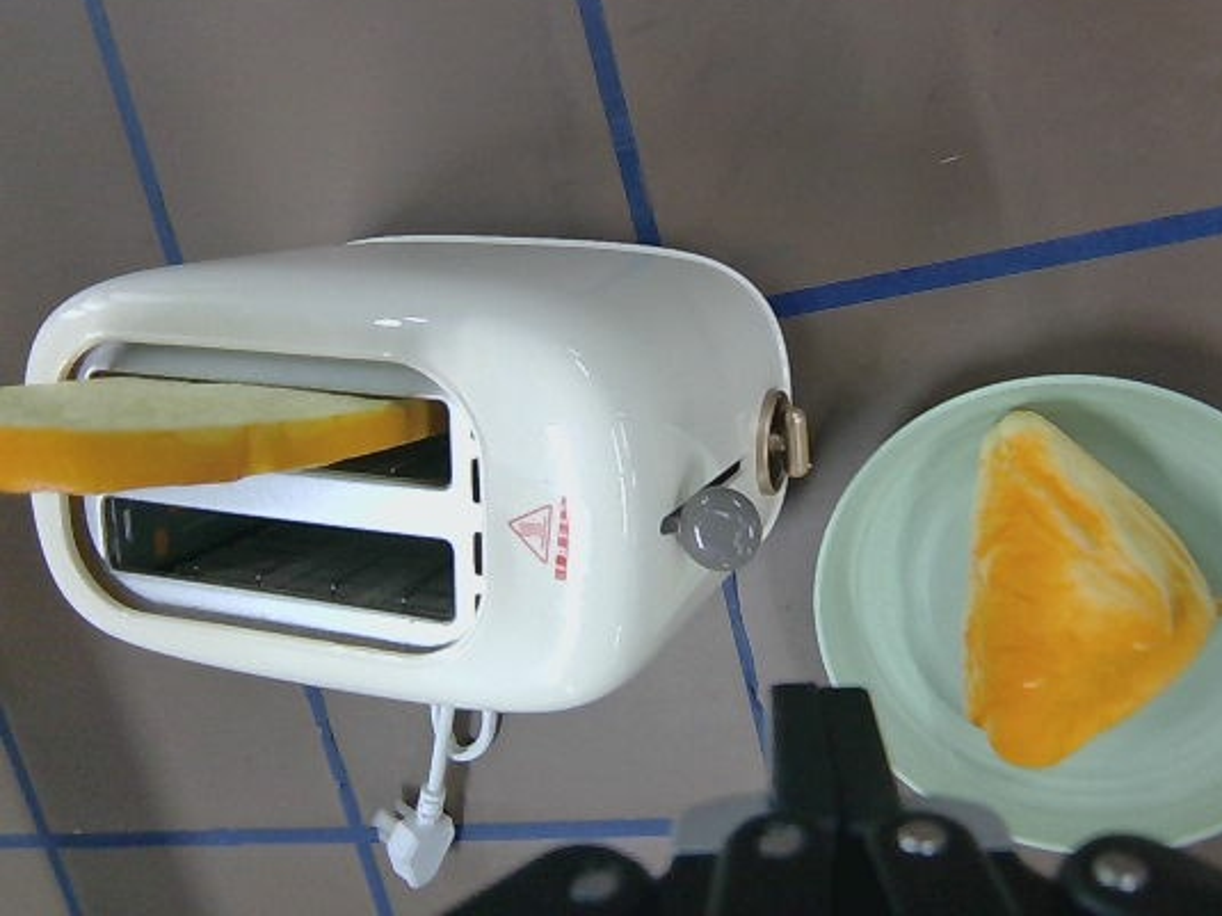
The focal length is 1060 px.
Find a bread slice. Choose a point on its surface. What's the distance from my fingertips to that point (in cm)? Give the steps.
Where the fingertips would meet: pixel (813, 750), depth ≈ 16.0 cm
Bread slice: pixel (1092, 608), depth ≈ 37.1 cm
Forward = object depth − fingertip depth = 37.1 − 16.0 = 21.1 cm
Right of the fingertips ≈ 11.3 cm
Down from the fingertips ≈ 2.7 cm
Total distance = √(forward² + right² + down²) = √(21.1² + 11.3² + 2.7²) = 24.1 cm
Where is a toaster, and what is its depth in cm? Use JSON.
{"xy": [499, 563], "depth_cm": 30.0}
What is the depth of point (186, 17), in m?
0.48
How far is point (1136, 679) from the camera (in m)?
0.38
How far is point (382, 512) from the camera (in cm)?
31.3
